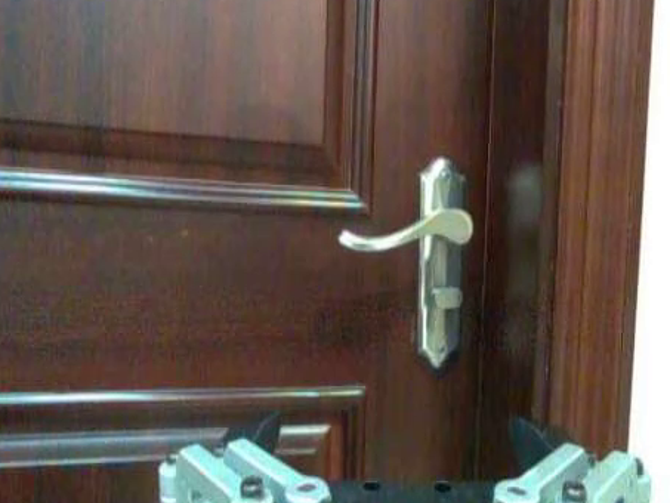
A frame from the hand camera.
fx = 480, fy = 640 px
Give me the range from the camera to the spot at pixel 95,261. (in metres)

Roughly 0.424 metres from the viewpoint.

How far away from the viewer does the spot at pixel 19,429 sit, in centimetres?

It's 42.1 centimetres away.

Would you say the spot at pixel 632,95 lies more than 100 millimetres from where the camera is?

yep

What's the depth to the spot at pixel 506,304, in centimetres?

I'd say 42.5 centimetres.

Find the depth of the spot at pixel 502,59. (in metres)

Maybe 0.441 metres.

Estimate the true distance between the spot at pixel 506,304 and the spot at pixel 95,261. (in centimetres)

Estimated: 35.8 centimetres.

